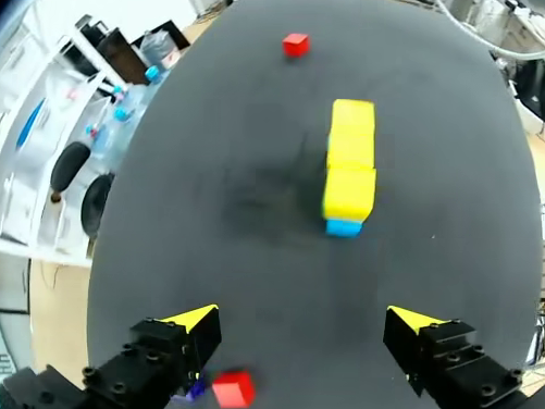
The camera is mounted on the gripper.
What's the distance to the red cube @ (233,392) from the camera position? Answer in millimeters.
That's 165 mm.
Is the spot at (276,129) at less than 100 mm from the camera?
No.
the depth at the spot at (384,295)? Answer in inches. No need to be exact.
It's roughly 8 in from the lens.
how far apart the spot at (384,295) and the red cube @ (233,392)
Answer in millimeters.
About 180 mm apart.
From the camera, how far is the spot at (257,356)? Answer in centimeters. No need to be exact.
Close to 20 cm.
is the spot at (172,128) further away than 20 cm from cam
Yes.
